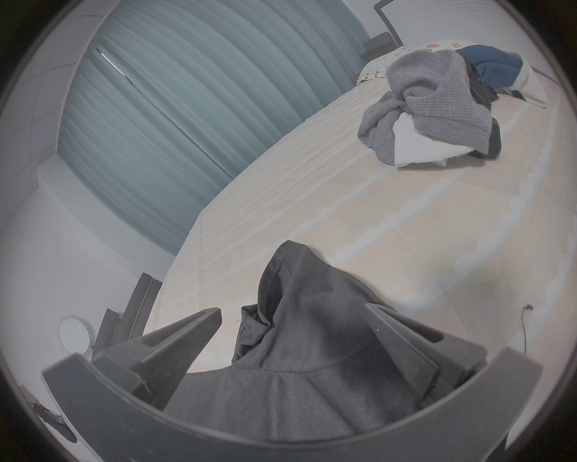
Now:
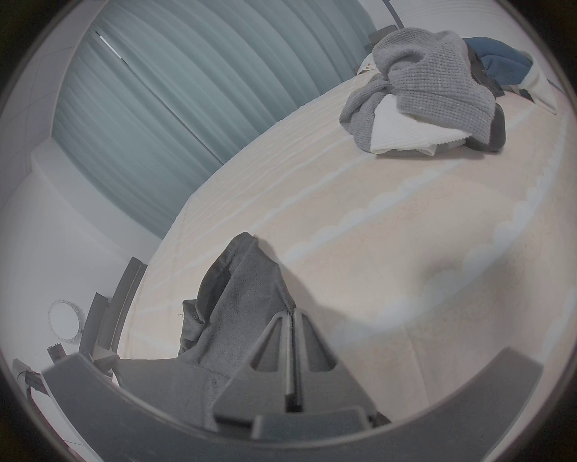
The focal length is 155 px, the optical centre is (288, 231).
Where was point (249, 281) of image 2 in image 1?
[309, 281]
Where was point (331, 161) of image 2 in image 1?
[358, 173]
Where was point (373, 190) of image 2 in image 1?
[402, 198]
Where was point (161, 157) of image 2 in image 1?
[170, 174]
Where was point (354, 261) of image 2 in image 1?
[398, 254]
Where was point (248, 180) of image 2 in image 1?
[272, 193]
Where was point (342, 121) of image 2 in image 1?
[360, 136]
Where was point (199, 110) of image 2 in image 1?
[206, 127]
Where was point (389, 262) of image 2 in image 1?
[425, 252]
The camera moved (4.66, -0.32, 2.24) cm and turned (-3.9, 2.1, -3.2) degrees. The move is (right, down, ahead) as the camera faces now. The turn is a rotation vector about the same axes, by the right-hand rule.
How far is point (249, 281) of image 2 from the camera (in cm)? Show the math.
Match in image 1: (309, 281)
Lens distortion: small
Without the rotation = (309, 281) rotated by (3.9, -2.1, 3.2) degrees = (300, 270)
Disparity in x = 300 - 249 = 51 px
Pixels from centre = 300 - 288 = 12 px
Depth = (focal length * move right - pixels from centre * move ahead) / disparity = (155 * 4.66 - 12 * 2.24) / 51 = (722.3 - 26.88) / 51 = 695.42 / 51 = 13.6 cm
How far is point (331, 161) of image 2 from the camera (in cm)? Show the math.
Match in image 1: (358, 173)
Lens distortion: too large to triangulate
Depth ≈ 19.5 cm
